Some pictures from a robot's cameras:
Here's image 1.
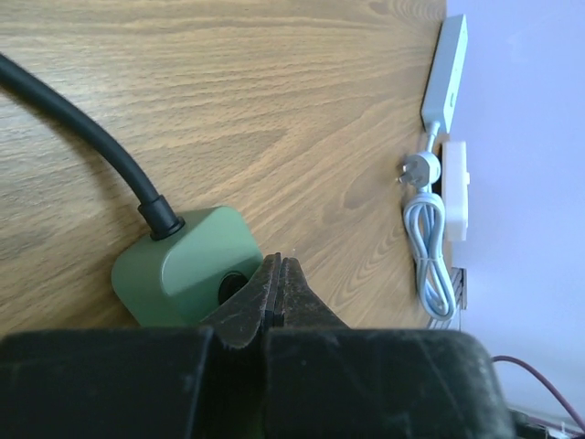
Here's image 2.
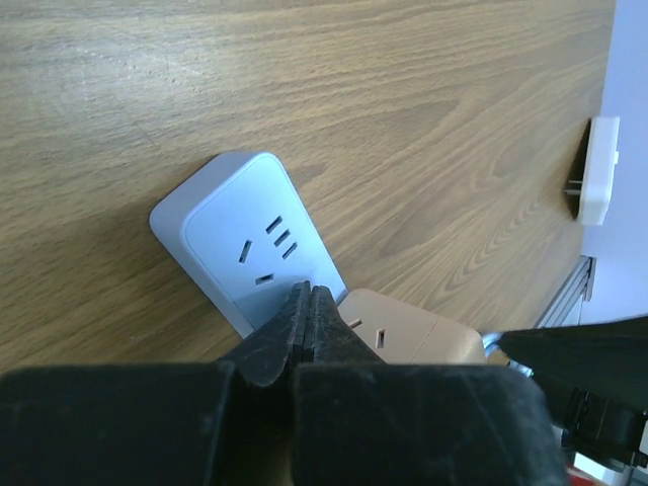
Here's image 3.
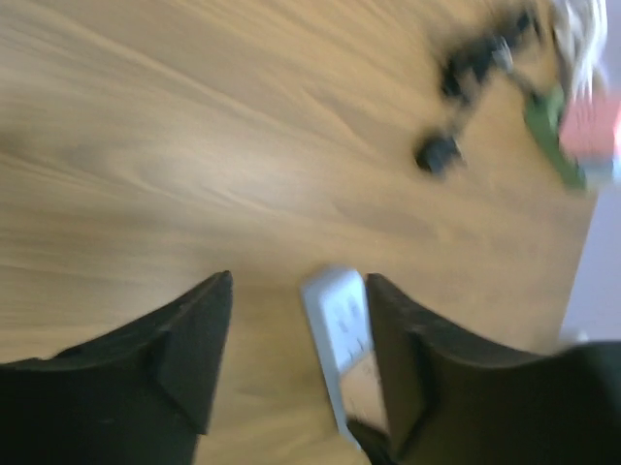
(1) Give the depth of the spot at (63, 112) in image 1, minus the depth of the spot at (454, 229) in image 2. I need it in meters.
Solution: -0.191 m
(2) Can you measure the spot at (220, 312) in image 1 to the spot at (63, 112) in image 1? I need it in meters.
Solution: 0.079 m
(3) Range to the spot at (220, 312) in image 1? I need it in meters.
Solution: 0.088 m
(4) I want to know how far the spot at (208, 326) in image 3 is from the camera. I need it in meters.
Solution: 0.114 m
